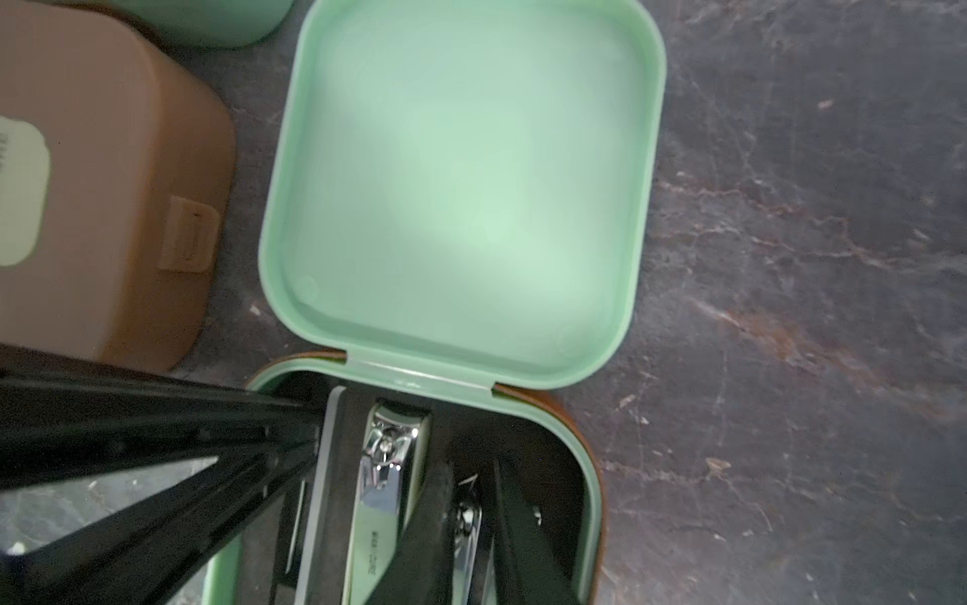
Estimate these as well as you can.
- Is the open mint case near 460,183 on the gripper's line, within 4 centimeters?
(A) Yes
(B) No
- B
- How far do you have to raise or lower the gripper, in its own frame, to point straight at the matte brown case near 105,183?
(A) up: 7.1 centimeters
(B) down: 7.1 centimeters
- A
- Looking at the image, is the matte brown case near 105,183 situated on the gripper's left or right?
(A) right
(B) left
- B
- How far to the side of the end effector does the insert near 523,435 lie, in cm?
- right: 1.4 centimeters
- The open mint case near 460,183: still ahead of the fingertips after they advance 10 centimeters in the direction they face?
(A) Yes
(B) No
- B
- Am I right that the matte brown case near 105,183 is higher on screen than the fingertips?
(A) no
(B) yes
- B
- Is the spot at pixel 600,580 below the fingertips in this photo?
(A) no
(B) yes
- B
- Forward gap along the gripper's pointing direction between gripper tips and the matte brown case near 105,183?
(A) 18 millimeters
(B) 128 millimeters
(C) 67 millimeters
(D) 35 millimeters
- D
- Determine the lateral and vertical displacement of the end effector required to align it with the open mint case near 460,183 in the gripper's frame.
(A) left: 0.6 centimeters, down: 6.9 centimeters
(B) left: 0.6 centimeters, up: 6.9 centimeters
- B
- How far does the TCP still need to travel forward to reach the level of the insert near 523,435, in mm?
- 14 millimeters
